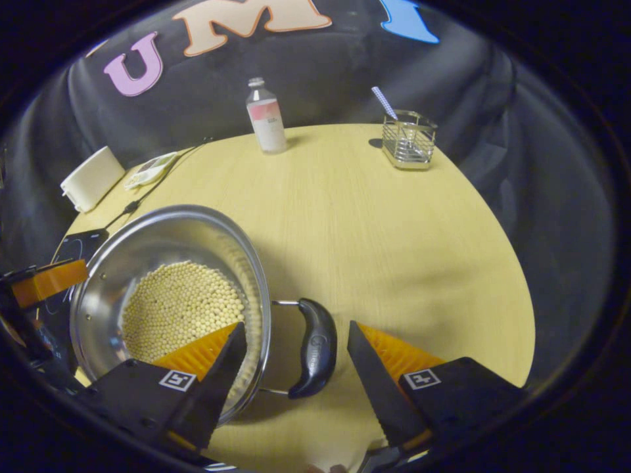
**Compute the depth of the point at (313, 122) in camera coordinates. I need it in millimetres. A rough figure will do.**
510 millimetres

**What's the camera's distance to the point at (313, 106), in millimetres? A rough figure will do.**
463 millimetres

**Less than 300 millimetres between the lens and the point at (436, 139)? Write 1 for yes and 0 for no.**
0

**How far from the camera would you say the point at (454, 163) is, in millimetres? A rough figure will do.**
581 millimetres

